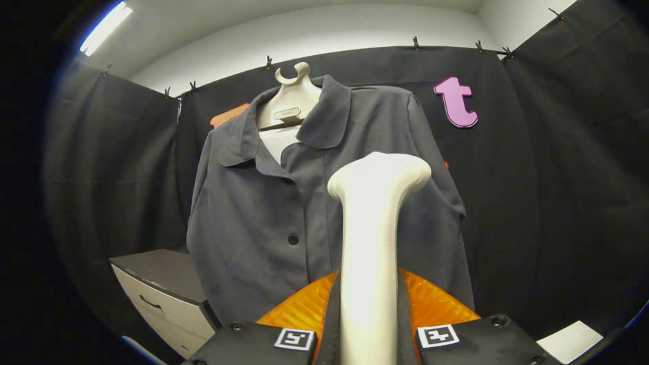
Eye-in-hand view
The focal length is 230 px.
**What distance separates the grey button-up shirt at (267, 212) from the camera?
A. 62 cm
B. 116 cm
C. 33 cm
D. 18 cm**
C

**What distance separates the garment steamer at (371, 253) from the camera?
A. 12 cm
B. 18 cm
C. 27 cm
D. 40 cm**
A

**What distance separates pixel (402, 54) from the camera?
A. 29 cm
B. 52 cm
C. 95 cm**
C

